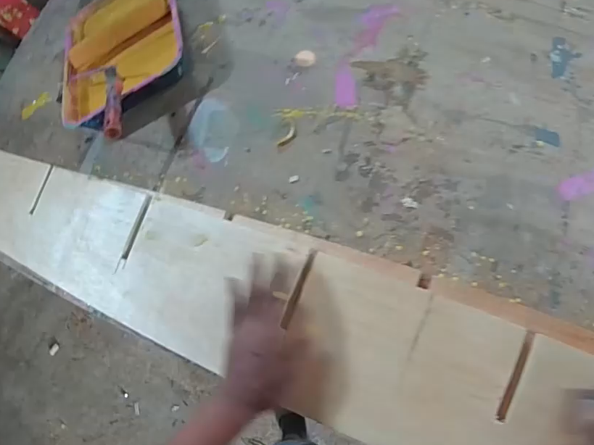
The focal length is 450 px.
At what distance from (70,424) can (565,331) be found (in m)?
1.86

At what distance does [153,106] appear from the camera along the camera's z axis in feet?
2.63

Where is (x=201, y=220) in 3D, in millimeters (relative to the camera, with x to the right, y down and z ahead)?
(-138, -5, 638)

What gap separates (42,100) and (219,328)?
810 millimetres

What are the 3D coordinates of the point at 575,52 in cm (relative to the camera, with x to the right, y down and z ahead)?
(45.0, -30.8, 60.3)

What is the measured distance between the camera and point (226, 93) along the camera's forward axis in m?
0.76

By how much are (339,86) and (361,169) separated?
0.15 m

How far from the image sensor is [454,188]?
590mm

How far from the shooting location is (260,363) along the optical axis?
0.49 m

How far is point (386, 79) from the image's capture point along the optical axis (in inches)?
26.59

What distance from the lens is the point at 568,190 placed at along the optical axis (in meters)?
0.54

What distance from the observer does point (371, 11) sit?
72.2 centimetres

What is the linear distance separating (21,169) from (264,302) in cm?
66.0

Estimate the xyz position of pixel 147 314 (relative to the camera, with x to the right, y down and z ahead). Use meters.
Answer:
(-0.221, 0.128, 0.620)

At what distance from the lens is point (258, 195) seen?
2.208 ft

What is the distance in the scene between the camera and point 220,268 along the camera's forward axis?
0.60m
